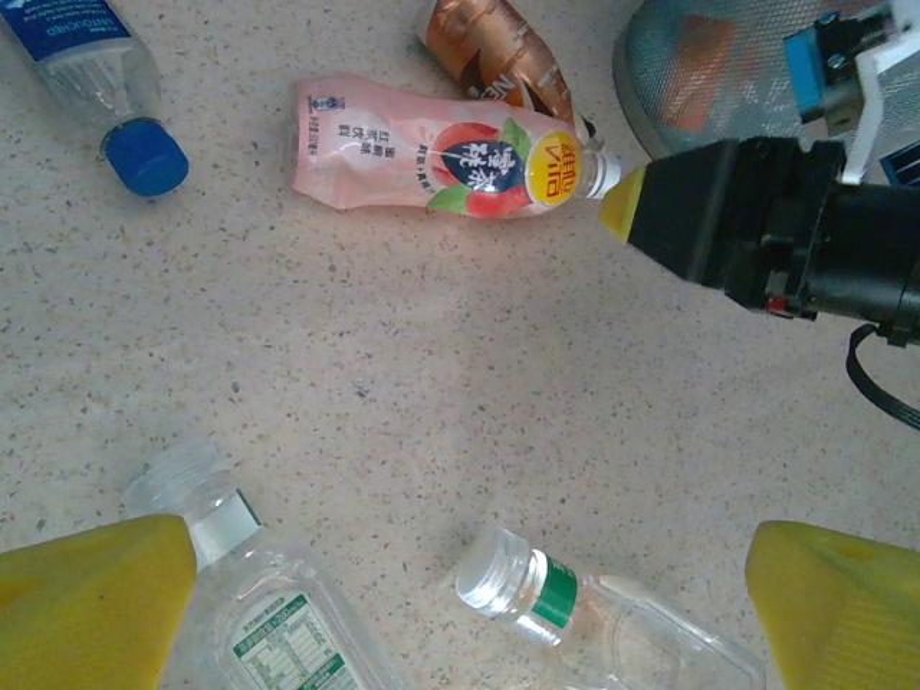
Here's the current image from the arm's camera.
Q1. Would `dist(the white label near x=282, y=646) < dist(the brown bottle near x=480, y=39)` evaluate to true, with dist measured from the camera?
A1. yes

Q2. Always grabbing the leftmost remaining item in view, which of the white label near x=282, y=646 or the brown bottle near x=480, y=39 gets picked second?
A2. the brown bottle

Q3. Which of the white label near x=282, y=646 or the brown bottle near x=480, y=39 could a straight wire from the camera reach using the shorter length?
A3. the white label

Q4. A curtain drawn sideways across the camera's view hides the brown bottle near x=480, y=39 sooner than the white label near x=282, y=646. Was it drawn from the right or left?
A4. right

